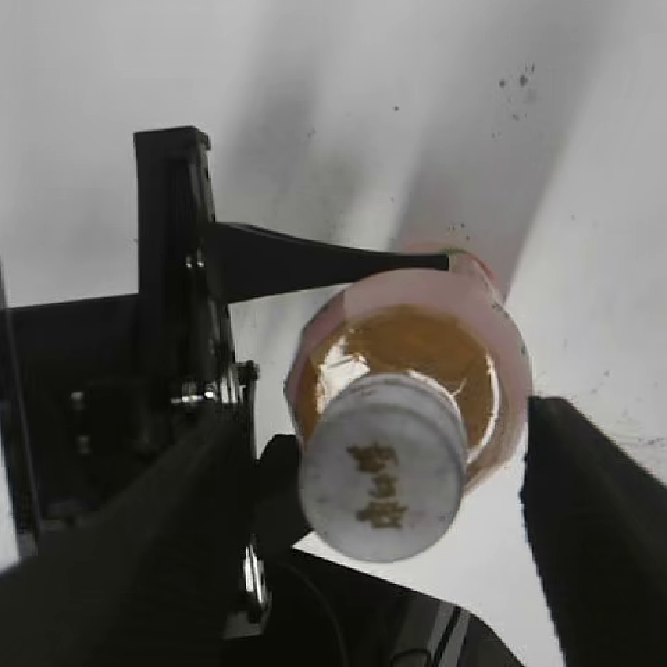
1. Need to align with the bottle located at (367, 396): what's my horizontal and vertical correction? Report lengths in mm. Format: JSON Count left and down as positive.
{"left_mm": 4, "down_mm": -9}
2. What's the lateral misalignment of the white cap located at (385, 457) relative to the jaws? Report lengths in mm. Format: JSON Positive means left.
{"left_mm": 1}
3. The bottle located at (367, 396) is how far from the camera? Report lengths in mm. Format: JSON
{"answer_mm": 120}
